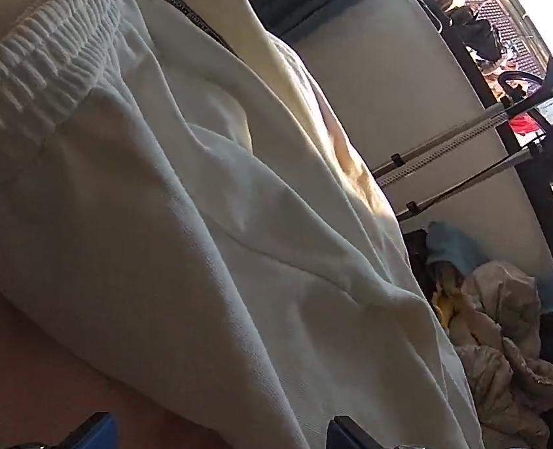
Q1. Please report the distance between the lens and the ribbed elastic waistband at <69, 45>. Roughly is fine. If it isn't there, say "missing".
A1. 171 millimetres

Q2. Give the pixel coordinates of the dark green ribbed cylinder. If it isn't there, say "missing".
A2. missing

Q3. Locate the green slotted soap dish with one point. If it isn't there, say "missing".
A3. missing

